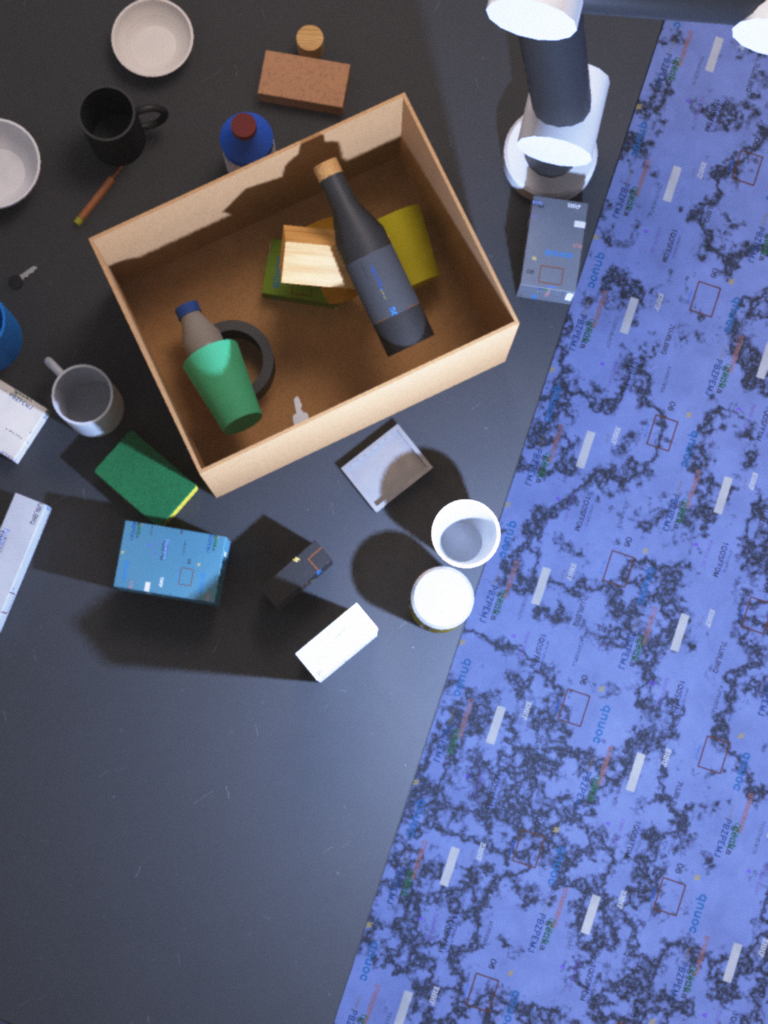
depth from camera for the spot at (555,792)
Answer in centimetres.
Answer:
291 cm.
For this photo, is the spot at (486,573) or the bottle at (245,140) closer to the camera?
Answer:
The bottle at (245,140).
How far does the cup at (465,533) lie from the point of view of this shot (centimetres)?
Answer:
221 cm.
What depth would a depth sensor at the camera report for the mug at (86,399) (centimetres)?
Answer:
222 cm.
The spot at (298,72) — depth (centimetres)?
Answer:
225 cm.
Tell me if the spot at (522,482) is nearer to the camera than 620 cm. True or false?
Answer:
True.
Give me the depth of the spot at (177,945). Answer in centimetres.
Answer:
215 cm.
